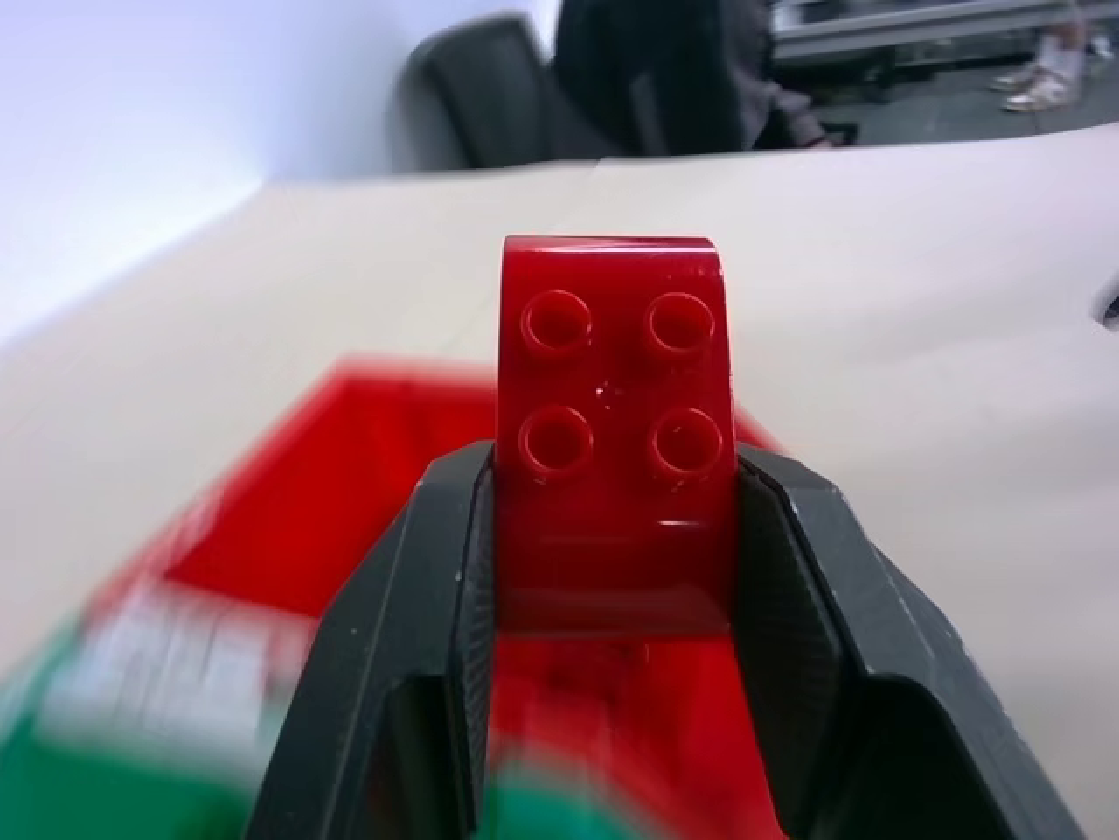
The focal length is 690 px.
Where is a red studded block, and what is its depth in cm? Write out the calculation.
Pixel: (614, 438)
Endpoints: (615, 238), (615, 636)
Apparent size = 636 − 238 = 398 px
True size ≈ 5.3 cm
Distance = focal length × true size ÷ apparent size = 690 × 5.3 ÷ 398 = 9.2 cm
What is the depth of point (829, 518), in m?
0.072
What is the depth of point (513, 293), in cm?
9.4
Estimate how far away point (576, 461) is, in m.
0.087
